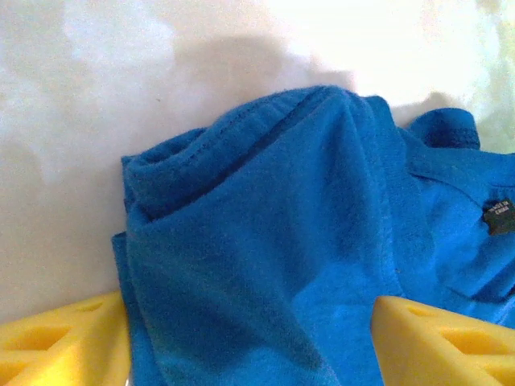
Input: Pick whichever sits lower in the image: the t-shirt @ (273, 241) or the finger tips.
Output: the finger tips
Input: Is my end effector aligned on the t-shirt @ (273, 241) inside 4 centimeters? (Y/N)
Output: Y
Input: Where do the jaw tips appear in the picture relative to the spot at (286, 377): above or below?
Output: above
